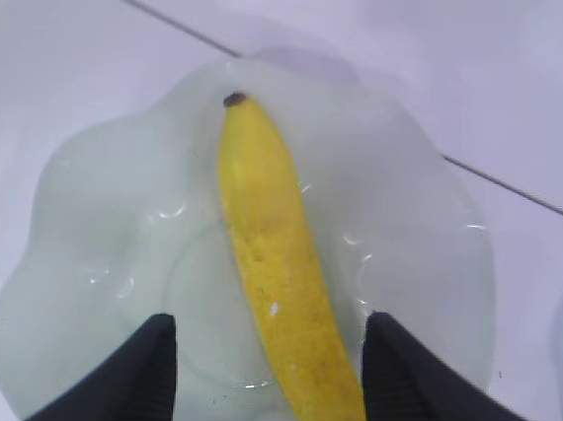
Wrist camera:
Give me the depth of the banana @ (269, 231). Use a full sentence. The z-distance from the camera to the banana @ (269, 231) is 214 mm.
What is the distance between the camera and the plate @ (128, 245)? Use a full sentence. In camera coordinates, the plate @ (128, 245) has a depth of 235 mm.
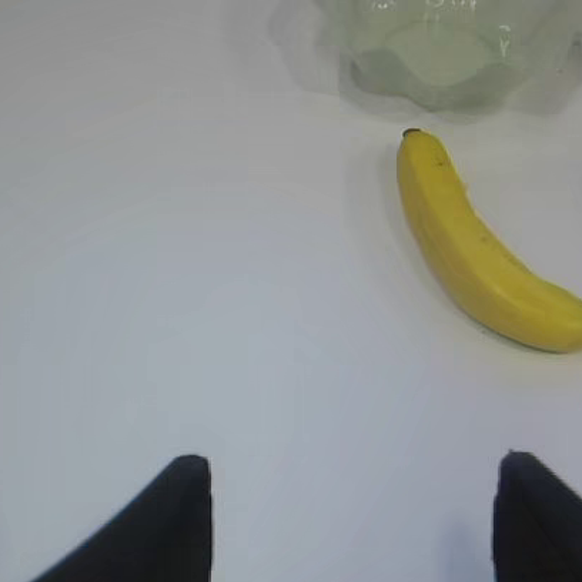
Give me the depth of the banana @ (534, 313). Use a full sentence. The z-distance from the camera to the banana @ (534, 313) is 373 mm.
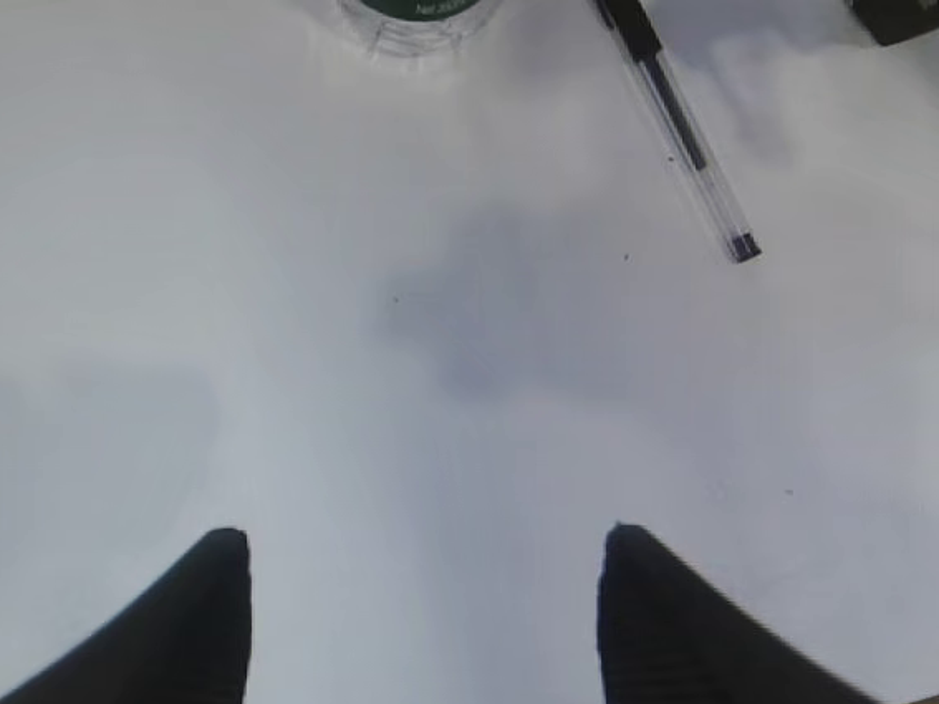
Give me the depth of the bottle @ (406, 28). Use a full sentence. The z-distance from the camera to the bottle @ (406, 28) is 274 mm.
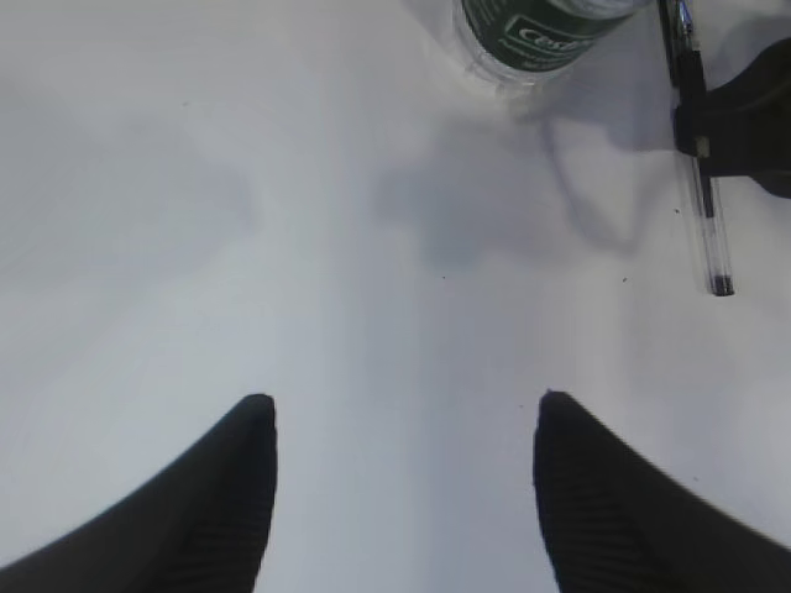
Give me the depth of the bottle @ (520, 43). Use a full sentence. The z-distance from the camera to the bottle @ (520, 43) is 220 mm.
